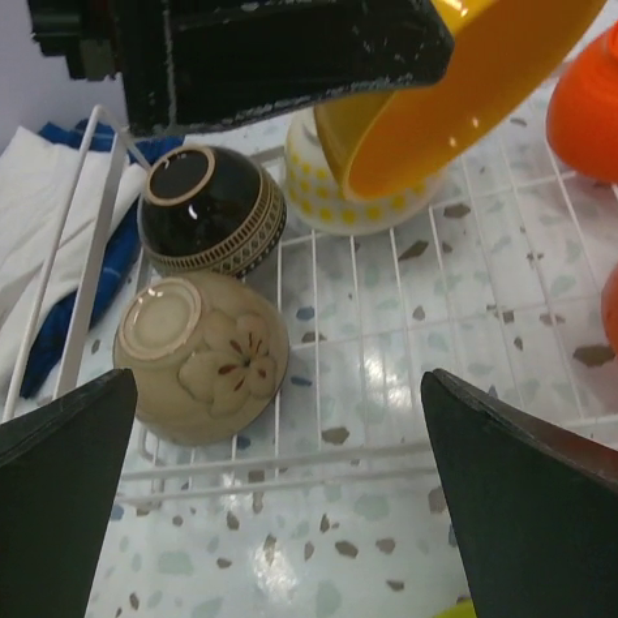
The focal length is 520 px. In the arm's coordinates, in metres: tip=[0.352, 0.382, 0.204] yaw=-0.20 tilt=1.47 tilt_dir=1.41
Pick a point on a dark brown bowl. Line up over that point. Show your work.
Dark brown bowl: pixel (213, 211)
Where the gripper would land: (387, 519)
Offset right in the picture: about -0.075 m
Offset up in the picture: about 0.173 m
Picture right, in the arm's axes = (cos(yaw), sin(yaw)) = (cos(-0.20), sin(-0.20)) = (0.980, -0.199)
Picture up, in the arm's axes = (-sin(yaw), cos(yaw)) = (0.199, 0.980)
Move = offset right * picture right + offset up * picture up = -0.075 * (0.980, -0.199) + 0.173 * (0.199, 0.980) = (-0.039, 0.184) m
New position = tip + move = (0.352, 0.382) + (-0.039, 0.184) = (0.313, 0.566) m
Distance to move = sqrt((-0.039)^2 + 0.184^2) = 0.188 m
Lined up before moving (within 0.02 m)? 0.188 >= 0.02, so no
